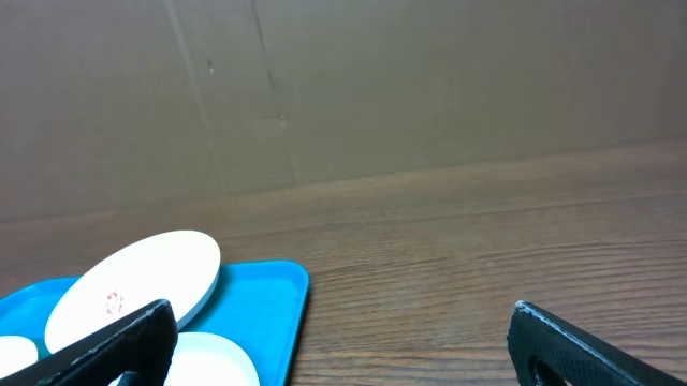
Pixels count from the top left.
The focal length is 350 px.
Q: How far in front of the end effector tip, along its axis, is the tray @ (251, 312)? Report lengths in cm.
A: 20.5 centimeters
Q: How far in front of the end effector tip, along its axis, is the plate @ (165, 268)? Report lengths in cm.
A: 28.5 centimeters
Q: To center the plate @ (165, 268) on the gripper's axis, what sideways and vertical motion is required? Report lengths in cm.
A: 22.3 centimeters left, 20.0 centimeters down
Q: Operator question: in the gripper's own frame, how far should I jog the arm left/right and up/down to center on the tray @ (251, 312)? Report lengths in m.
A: 0.094 meters left, 0.194 meters down
